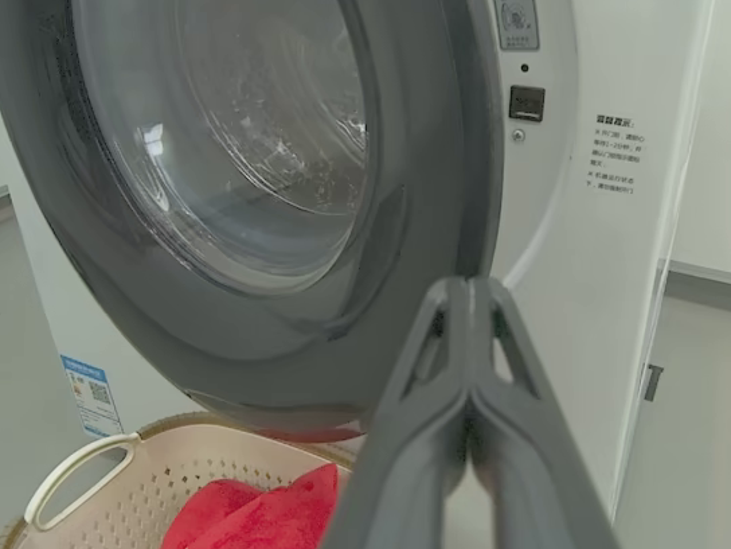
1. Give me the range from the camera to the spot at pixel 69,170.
About 575 millimetres.
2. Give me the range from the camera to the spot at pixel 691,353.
About 917 millimetres.
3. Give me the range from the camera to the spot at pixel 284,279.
About 514 millimetres.
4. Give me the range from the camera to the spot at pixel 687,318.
About 995 millimetres.
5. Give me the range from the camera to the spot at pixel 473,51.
About 293 millimetres.
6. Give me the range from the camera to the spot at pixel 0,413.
About 872 millimetres.
